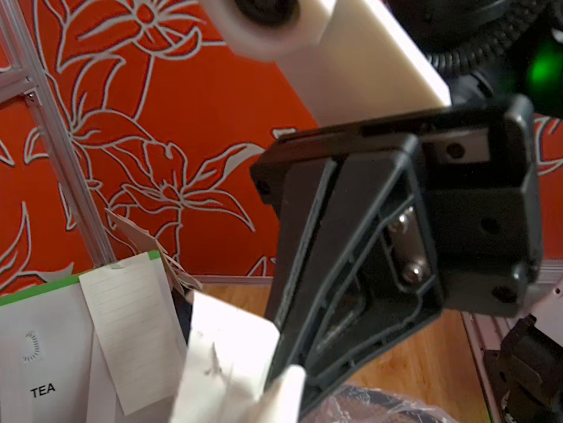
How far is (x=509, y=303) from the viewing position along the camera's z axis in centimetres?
13.7

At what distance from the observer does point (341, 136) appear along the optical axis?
15.0 centimetres

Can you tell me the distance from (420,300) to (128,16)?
0.659 m

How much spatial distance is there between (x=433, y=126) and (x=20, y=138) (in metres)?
0.751

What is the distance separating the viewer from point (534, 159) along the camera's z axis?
0.412 feet

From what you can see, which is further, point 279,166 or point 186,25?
point 186,25

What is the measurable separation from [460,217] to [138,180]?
0.740 m

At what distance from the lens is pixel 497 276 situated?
13.3 centimetres

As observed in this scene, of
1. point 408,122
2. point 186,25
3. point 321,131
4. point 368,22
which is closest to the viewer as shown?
point 368,22

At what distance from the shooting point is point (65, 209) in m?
0.785

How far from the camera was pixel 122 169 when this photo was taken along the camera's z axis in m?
0.776

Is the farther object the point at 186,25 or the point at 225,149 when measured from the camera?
the point at 225,149

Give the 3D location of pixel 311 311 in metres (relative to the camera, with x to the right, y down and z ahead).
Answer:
(0.008, 0.027, 0.111)

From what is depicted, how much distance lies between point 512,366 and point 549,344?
0.044m

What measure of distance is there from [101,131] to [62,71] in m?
0.111

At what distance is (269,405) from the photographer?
0.090 meters

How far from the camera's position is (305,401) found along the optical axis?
0.113 meters

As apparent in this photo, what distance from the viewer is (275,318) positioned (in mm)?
114

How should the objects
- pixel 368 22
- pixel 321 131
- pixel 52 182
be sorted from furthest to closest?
pixel 52 182 → pixel 321 131 → pixel 368 22

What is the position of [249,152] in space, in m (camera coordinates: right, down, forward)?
(-0.059, -0.099, 0.724)

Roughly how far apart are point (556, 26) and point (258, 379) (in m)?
0.203

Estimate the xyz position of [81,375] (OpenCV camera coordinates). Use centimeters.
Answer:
(-20.1, 15.4, 37.5)

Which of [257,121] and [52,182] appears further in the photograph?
[52,182]
